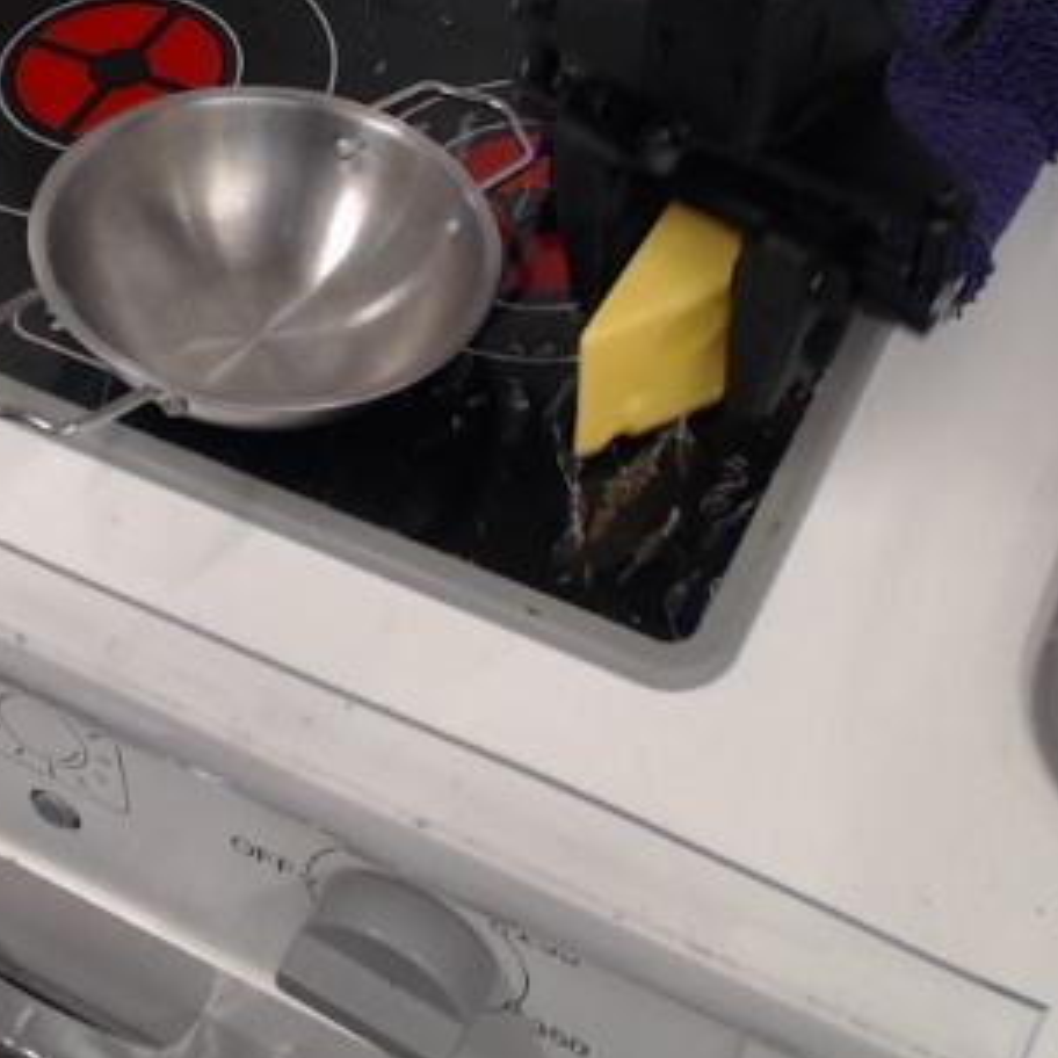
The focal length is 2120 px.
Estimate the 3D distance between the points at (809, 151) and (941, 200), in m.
0.03
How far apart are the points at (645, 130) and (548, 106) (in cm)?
2.7
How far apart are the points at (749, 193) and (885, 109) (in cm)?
3.0
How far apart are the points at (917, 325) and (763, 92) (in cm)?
5.2
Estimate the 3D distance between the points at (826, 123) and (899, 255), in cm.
2.8
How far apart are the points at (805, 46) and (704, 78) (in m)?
0.02
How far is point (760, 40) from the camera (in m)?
0.37
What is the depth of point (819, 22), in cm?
37.9
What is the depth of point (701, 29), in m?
0.38
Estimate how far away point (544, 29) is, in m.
0.43
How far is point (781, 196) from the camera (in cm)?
40.1
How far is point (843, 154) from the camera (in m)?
0.38
